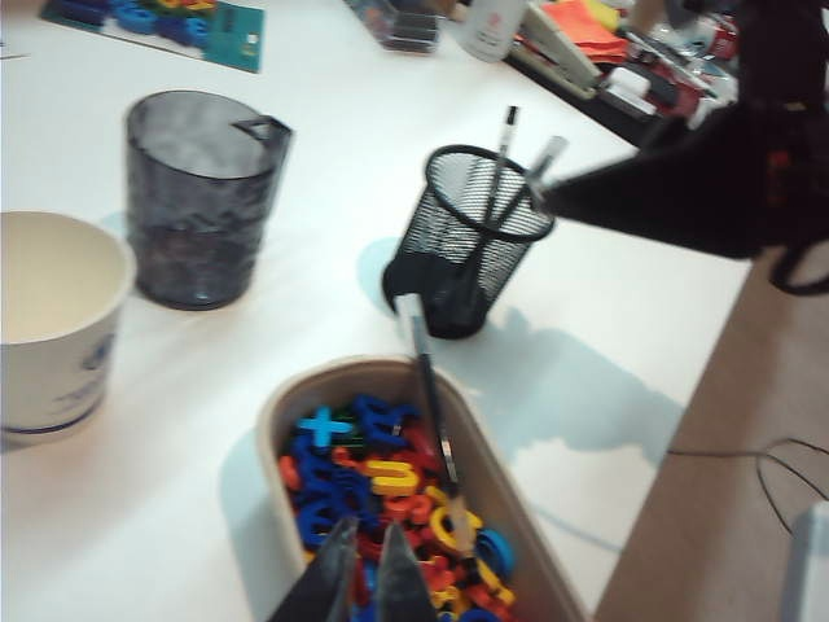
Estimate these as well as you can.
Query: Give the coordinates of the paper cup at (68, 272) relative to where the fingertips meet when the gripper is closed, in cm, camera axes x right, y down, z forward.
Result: (-15.2, -5.6, 17.1)
